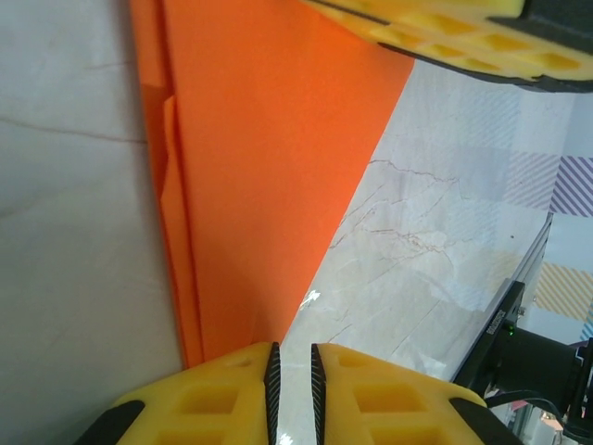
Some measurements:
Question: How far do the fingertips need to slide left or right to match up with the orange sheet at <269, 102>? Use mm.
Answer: Left: 5 mm.

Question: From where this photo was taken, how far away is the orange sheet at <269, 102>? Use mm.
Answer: 75 mm.

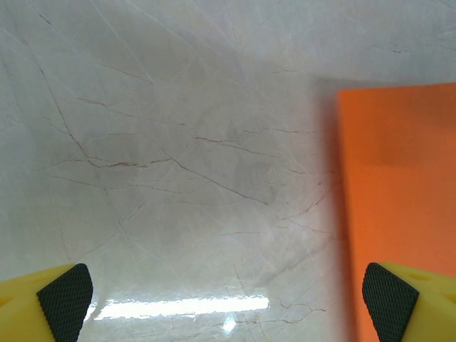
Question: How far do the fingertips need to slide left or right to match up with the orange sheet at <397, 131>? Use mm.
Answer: Right: 118 mm.

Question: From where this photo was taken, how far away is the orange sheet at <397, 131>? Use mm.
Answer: 188 mm.

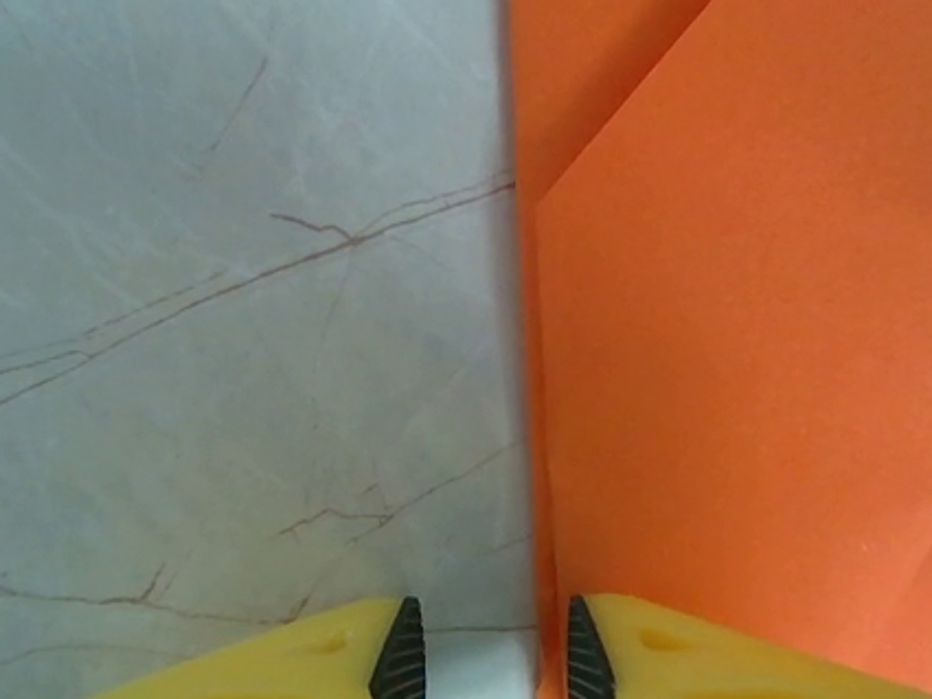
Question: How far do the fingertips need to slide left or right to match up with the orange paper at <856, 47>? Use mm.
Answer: Right: 40 mm.

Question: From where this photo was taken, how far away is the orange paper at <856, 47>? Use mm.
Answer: 94 mm.

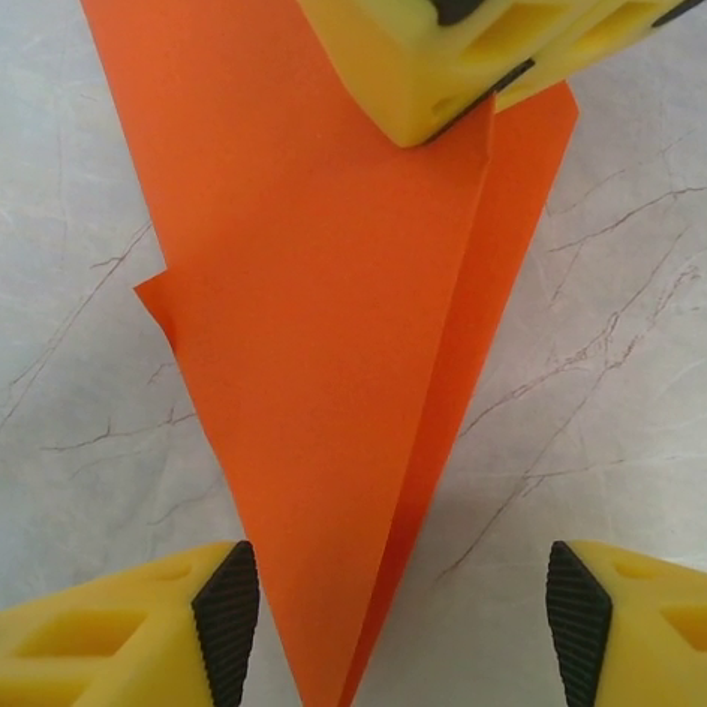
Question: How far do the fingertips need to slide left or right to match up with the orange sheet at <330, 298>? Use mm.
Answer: Left: 13 mm.

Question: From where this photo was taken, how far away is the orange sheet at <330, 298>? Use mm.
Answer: 106 mm.

